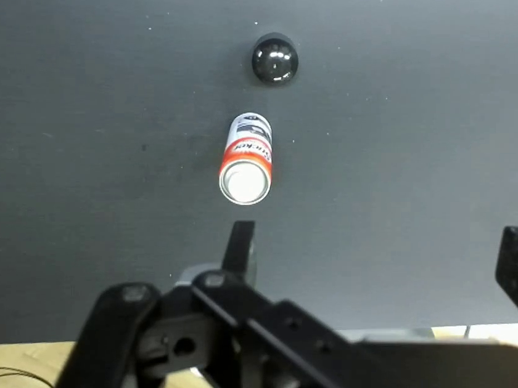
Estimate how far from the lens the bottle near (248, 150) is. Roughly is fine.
46cm or so.

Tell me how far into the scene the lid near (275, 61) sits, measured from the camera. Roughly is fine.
Roughly 49cm from the viewpoint.

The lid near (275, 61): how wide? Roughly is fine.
It measures about 5cm.

